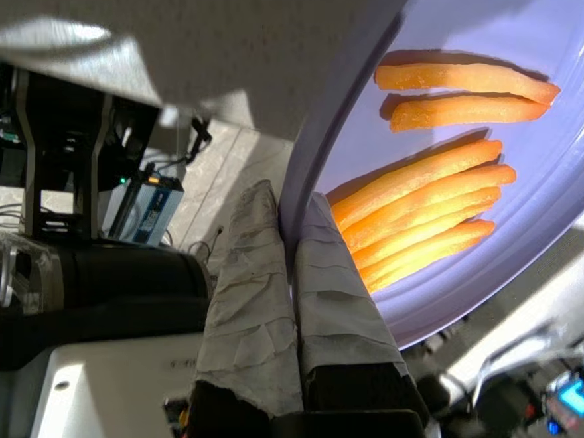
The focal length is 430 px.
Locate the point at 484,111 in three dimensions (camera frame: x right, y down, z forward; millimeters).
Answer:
(68, -39, 165)

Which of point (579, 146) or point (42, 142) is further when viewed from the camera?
point (42, 142)

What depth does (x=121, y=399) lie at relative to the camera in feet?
1.009

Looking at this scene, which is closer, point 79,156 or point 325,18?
point 325,18

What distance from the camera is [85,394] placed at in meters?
0.308

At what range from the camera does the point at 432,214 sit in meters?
0.181

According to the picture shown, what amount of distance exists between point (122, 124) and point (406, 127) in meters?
0.849

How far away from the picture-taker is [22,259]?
575mm

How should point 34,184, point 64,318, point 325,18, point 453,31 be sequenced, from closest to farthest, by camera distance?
point 453,31 → point 325,18 → point 64,318 → point 34,184

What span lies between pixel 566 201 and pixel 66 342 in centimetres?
33.2

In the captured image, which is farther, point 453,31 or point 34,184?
point 34,184

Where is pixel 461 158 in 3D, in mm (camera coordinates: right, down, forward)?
(64, -23, 175)

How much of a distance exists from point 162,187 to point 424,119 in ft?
2.691

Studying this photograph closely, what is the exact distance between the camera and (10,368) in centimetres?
27.5

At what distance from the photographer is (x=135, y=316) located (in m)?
0.363

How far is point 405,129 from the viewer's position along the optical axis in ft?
0.505

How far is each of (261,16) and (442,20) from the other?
7.0 cm

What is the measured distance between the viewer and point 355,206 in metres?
0.158

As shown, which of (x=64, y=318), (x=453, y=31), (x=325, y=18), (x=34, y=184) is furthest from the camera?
(x=34, y=184)

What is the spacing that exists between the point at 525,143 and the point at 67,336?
1.062 ft

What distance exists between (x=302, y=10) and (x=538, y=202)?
142 mm

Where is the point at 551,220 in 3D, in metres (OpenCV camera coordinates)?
(0.124, 0.001, 0.223)

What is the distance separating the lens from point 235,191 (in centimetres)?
145.6
